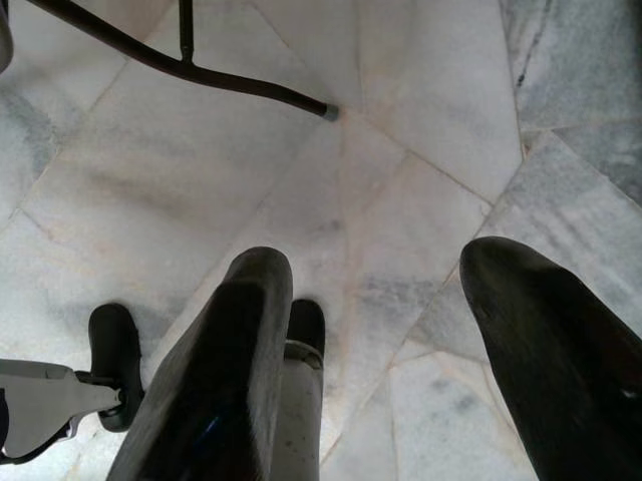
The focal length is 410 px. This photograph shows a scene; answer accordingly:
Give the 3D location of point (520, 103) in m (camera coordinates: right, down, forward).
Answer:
(0.338, -0.227, 0.682)

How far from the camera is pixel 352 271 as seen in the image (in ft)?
2.156

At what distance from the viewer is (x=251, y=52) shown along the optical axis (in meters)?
0.678

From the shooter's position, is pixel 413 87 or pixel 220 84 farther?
pixel 413 87

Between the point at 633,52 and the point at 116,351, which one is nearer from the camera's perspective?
the point at 116,351

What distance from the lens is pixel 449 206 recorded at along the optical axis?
665mm

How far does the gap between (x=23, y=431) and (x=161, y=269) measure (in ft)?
0.982

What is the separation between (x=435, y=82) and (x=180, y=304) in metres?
0.564

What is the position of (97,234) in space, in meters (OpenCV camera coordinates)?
(-0.369, -0.004, 0.663)

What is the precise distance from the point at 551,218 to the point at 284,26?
0.553m

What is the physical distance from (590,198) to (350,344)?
0.468 meters

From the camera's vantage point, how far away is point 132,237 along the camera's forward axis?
66.3 centimetres

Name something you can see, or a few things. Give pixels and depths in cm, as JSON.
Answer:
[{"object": "floor", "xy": [401, 79], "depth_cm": 68.1}]

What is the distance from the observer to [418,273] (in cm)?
65.6

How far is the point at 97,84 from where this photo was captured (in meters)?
0.678

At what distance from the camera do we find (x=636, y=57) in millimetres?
691

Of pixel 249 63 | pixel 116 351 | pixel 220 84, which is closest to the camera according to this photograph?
pixel 220 84

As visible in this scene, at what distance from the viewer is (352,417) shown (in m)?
0.644
